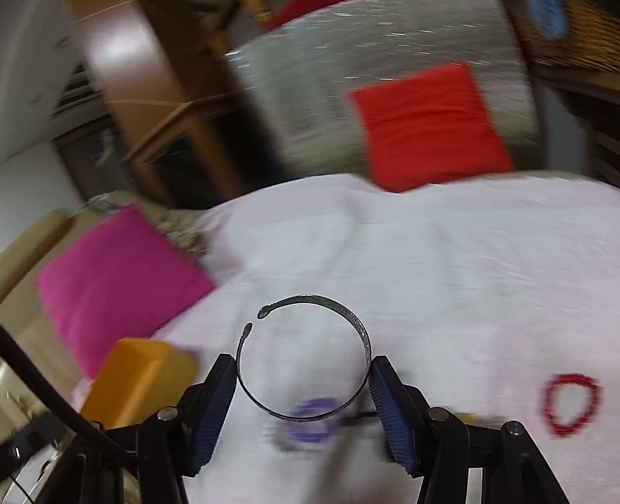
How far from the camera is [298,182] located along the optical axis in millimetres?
732

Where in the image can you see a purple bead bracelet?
(313,418)

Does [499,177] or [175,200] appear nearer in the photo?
[499,177]

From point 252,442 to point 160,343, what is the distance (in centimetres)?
21.1

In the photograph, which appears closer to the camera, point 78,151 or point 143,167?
point 143,167

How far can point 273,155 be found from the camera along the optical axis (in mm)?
1066

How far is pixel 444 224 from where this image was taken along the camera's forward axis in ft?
1.427

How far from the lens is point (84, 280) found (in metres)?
0.476

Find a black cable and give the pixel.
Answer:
(24, 366)

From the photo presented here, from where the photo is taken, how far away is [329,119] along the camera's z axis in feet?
3.009

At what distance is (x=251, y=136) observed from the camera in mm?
1019

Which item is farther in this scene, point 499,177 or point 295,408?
point 499,177

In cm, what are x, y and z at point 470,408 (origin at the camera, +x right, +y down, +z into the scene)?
(14.1, 12.8, 18.3)

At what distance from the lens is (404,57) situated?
0.692 m

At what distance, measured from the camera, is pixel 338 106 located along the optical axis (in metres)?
0.875

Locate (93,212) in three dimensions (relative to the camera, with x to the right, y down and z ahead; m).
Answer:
(-0.807, -0.180, 0.814)

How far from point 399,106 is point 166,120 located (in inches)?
29.82

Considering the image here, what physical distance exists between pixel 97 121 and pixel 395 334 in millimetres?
5465

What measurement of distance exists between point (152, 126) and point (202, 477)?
1.090 m

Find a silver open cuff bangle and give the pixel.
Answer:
(358,325)

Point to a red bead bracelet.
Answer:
(571, 405)
